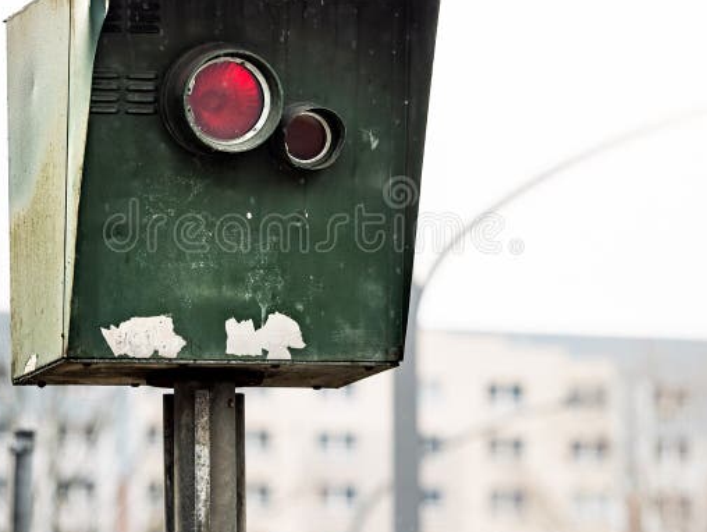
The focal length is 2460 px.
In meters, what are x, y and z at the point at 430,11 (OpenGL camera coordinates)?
(0.14, 0.46, -4.45)

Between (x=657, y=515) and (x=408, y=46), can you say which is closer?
(x=408, y=46)

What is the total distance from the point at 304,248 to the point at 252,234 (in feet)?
0.36

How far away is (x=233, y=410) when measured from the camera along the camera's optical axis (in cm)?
443

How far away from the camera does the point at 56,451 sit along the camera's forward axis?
29156 millimetres

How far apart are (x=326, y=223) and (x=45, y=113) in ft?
1.78

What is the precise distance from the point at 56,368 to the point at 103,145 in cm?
39

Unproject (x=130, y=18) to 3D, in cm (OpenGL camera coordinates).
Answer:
(-38, 42, -422)

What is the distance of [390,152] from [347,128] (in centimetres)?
9

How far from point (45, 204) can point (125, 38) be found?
0.34m

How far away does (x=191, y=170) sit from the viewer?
4.22 metres

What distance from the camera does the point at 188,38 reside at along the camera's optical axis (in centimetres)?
426

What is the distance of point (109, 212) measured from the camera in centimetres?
419

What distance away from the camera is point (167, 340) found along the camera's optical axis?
4175mm

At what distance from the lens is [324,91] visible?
433 centimetres

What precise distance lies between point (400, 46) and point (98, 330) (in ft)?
2.55

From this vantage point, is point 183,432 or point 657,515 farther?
point 657,515

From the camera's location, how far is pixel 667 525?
179 ft

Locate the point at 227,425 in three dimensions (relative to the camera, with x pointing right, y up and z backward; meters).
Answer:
(-0.23, -0.29, -4.43)

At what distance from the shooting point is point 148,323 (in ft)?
13.6
